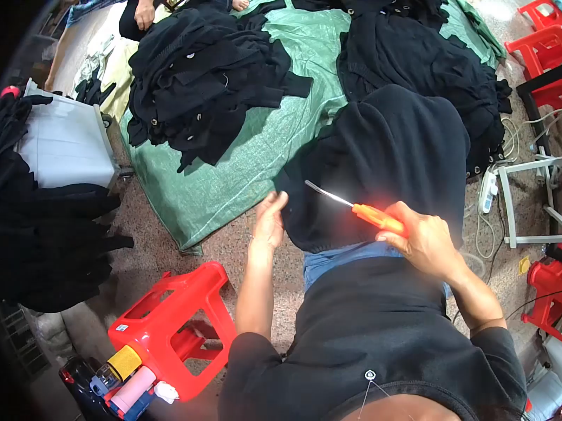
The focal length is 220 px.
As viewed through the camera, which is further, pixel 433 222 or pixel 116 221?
pixel 116 221

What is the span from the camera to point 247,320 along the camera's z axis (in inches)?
14.71

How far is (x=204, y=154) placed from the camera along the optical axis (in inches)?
31.08

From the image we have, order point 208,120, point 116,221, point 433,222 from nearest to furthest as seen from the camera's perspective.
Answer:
1. point 433,222
2. point 208,120
3. point 116,221

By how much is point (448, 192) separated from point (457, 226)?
8.3 cm

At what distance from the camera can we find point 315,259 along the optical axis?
42.4cm

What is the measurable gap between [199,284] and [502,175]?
49.67 inches

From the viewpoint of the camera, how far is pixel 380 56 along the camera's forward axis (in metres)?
0.531

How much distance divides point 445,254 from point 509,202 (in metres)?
0.721

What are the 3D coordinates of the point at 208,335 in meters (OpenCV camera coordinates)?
(-0.398, 0.642, 0.945)

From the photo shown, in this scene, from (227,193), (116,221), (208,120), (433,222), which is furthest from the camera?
(116,221)

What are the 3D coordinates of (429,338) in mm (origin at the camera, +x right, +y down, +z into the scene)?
(172, 156, 178)

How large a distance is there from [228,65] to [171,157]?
0.490m

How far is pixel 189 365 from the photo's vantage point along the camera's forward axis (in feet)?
3.297

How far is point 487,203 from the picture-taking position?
54.5 centimetres

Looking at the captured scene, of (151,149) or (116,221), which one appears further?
(116,221)

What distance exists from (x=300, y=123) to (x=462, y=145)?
0.551 m

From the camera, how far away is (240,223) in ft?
2.737

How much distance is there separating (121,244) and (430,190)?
1366 mm

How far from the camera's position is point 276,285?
82.2 cm

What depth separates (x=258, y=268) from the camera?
0.421 meters

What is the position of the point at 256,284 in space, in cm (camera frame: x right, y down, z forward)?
(-5.0, 14.5, 41.1)
